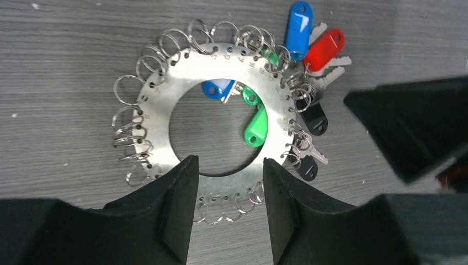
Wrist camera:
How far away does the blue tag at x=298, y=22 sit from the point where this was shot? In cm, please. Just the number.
19.8
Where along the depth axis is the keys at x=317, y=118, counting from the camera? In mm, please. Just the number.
232
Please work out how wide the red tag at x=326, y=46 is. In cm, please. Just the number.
2.3
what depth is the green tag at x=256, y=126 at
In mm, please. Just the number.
209
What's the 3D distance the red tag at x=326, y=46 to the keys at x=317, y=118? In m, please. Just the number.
0.066
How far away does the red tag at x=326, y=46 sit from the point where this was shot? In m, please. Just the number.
0.214
